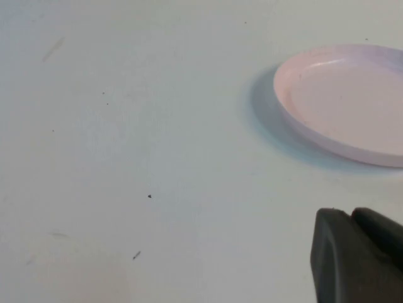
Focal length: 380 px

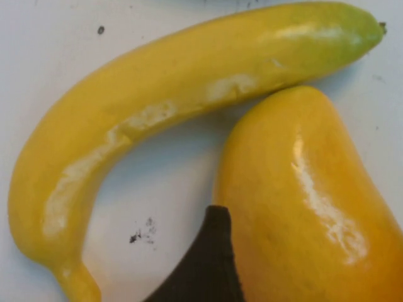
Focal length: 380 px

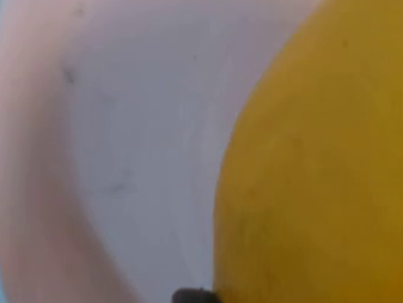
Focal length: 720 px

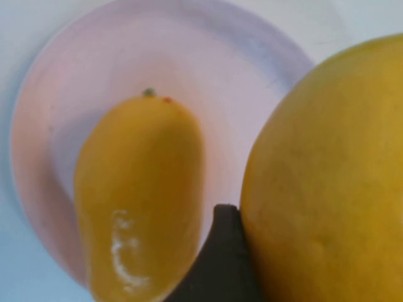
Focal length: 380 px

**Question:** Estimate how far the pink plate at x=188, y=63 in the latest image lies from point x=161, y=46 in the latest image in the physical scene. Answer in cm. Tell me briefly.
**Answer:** About 1.7 centimetres, straight-line.

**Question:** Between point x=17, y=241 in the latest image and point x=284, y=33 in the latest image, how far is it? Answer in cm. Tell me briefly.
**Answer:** They're about 21.5 centimetres apart.

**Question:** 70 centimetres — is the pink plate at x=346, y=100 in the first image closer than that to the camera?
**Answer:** Yes

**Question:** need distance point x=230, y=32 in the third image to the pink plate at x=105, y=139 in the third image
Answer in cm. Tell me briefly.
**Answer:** It's about 3.5 centimetres.

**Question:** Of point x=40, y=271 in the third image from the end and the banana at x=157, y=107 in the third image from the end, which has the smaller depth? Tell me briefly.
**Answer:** The banana at x=157, y=107 in the third image from the end is the nearer one.

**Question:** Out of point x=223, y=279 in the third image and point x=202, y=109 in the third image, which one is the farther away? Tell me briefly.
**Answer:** Point x=202, y=109 in the third image is farther.

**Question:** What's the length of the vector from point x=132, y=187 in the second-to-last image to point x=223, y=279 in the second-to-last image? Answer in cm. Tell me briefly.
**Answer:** The distance is about 6.4 centimetres.

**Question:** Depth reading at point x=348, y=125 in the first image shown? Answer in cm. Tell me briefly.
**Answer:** Depth: 33.6 centimetres.

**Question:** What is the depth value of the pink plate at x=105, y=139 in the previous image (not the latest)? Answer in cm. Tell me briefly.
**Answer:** 15.7 centimetres, roughly.

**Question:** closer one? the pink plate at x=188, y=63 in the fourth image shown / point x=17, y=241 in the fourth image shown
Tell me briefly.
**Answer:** It's the pink plate at x=188, y=63 in the fourth image shown.

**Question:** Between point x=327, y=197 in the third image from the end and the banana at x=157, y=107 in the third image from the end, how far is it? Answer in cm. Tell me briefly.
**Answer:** About 6.6 centimetres apart.

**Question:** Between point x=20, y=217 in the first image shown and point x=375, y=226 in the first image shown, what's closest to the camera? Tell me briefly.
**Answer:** Point x=375, y=226 in the first image shown is the nearer one.

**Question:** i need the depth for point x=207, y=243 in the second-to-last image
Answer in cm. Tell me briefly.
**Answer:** The camera is 16.2 centimetres from point x=207, y=243 in the second-to-last image.

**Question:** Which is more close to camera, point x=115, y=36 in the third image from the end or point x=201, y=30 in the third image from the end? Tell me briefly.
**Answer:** It's point x=201, y=30 in the third image from the end.

